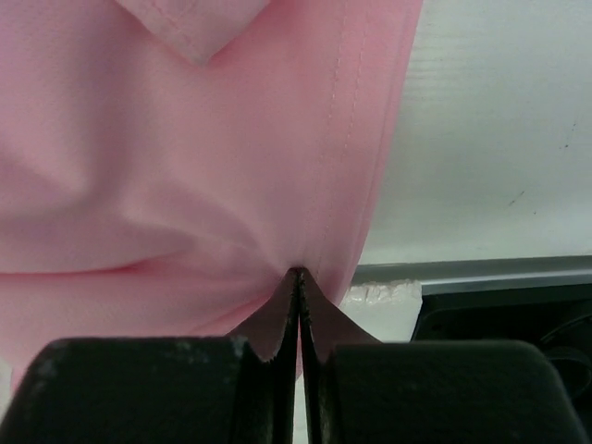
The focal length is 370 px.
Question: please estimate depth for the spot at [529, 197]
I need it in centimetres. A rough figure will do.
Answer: The camera is 16 centimetres from the spot at [529, 197].

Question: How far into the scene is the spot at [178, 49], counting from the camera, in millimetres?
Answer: Approximately 109 millimetres.

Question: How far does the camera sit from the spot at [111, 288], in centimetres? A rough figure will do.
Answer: The depth is 15 centimetres.

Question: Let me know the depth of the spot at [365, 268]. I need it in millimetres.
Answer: 176 millimetres.

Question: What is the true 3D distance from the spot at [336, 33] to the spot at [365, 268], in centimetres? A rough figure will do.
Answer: That's roughly 10 centimetres.

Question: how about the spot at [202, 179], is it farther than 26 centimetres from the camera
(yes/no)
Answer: no

